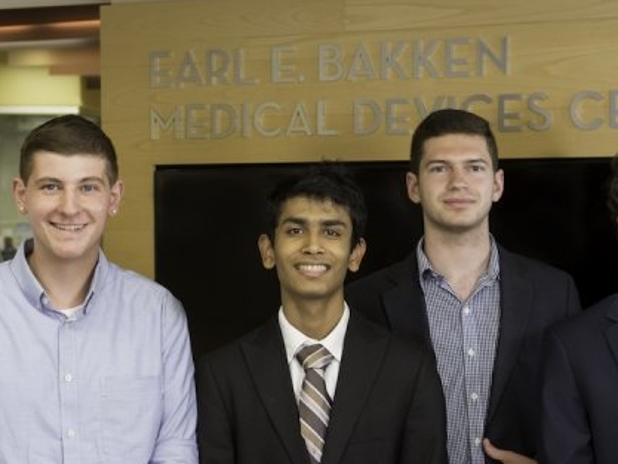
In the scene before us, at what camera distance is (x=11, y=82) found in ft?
30.5

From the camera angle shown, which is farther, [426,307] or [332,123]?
[332,123]

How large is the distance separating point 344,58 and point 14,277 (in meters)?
1.55

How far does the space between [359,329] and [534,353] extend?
0.47m

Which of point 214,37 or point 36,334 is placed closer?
point 36,334

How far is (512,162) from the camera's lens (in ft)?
11.9

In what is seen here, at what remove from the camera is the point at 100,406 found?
8.73 ft

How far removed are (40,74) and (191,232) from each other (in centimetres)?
588

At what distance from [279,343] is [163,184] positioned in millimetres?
1266

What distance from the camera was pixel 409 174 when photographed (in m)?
3.25

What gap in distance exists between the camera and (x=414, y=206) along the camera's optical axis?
12.1ft

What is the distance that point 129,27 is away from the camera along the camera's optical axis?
411 cm

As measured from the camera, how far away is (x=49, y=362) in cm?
267

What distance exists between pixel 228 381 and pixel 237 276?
44.6 inches

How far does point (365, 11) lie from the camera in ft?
12.7

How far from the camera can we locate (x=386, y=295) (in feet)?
10.4

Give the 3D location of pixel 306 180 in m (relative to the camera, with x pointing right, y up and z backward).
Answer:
(-0.01, 0.12, -2.93)

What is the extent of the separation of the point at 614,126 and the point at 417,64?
2.02ft

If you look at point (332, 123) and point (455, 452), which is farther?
point (332, 123)

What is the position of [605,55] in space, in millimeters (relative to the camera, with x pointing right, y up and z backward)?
(861, 514, -3664)

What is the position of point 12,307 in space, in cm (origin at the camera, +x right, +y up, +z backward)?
(-66, -17, -269)
